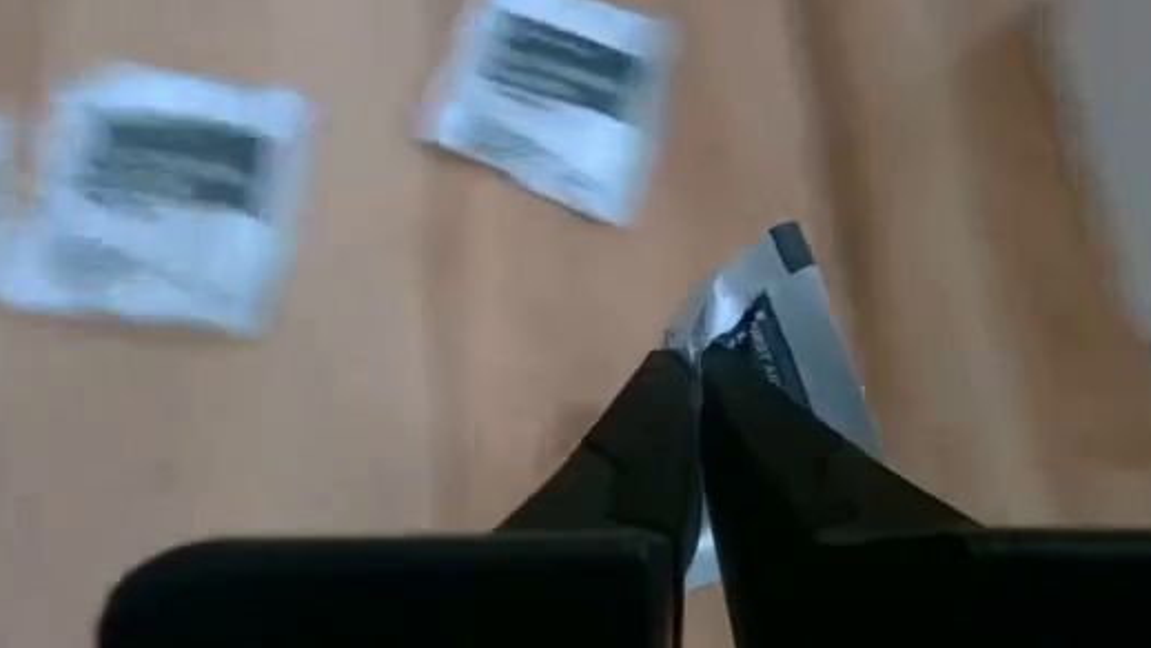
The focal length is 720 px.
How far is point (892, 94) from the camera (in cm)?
20.1
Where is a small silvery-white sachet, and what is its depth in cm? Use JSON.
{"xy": [156, 238], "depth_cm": 15.0}
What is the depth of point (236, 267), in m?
0.15
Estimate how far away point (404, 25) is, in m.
0.18
